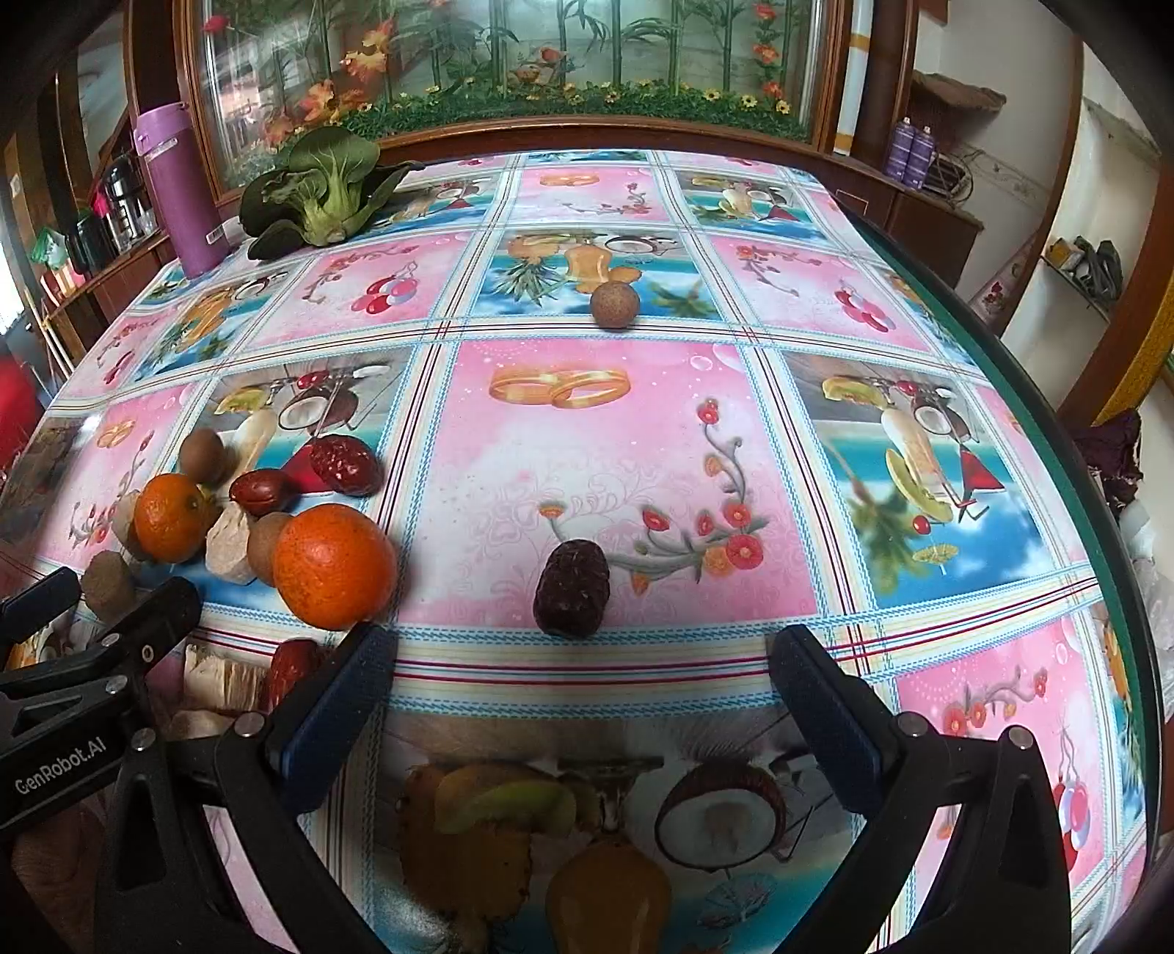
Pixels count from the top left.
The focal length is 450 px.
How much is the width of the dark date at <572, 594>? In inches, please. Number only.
0.7
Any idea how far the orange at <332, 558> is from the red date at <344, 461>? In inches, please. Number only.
1.8
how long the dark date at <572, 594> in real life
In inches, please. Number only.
1.0
